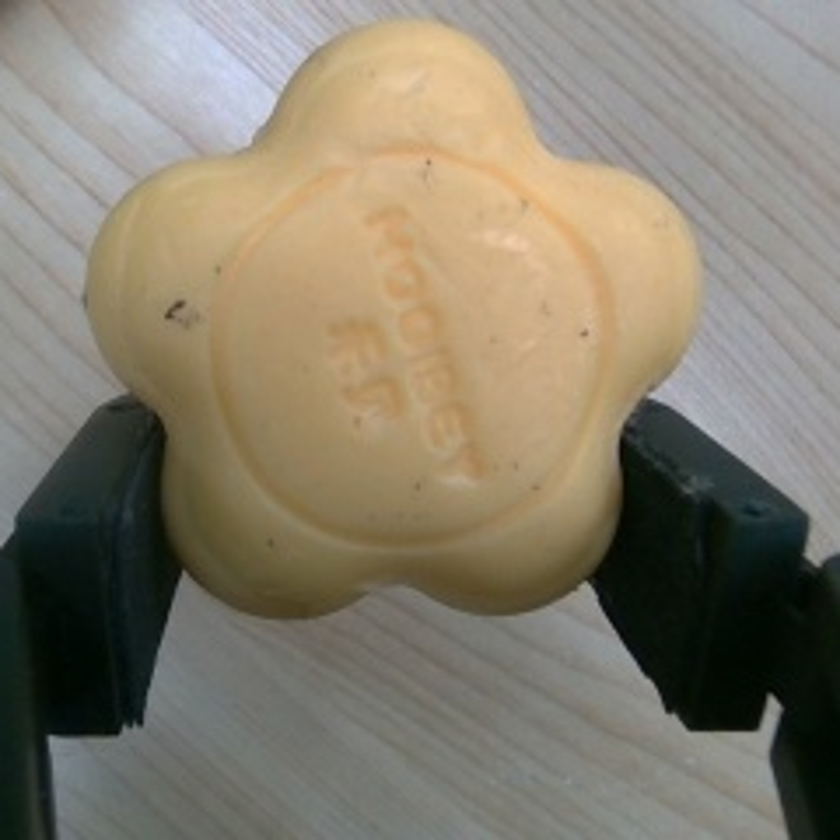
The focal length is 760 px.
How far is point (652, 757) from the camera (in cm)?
16.6
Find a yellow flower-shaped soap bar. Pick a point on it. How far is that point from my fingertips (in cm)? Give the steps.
Where the fingertips would meet: at (394, 463), depth ≈ 11.2 cm
Yellow flower-shaped soap bar: at (393, 292), depth ≈ 6.5 cm
Ahead = object depth - fingertip depth = 6.5 - 11.2 = -4.7 cm
Right of the fingertips ≈ -0.4 cm
Down from the fingertips ≈ -1.7 cm
Straight-line distance = √(ahead² + right² + down²) = √((-4.7)² + (-0.4)² + (-1.7)²) = 5.0 cm
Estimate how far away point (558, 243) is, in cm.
6.6
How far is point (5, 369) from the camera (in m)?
0.15
